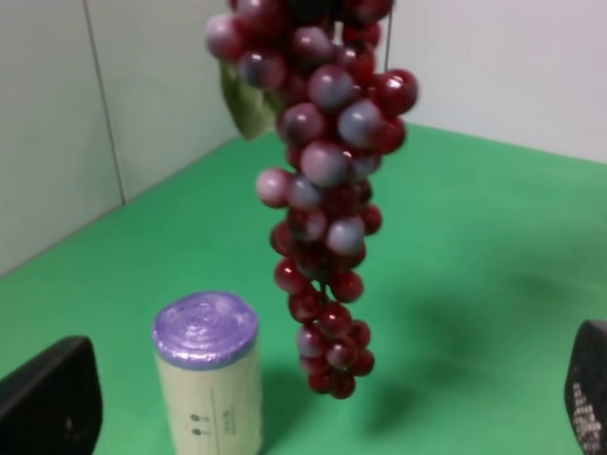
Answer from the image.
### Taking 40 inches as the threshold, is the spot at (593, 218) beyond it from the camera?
no

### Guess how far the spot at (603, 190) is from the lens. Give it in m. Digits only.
0.697

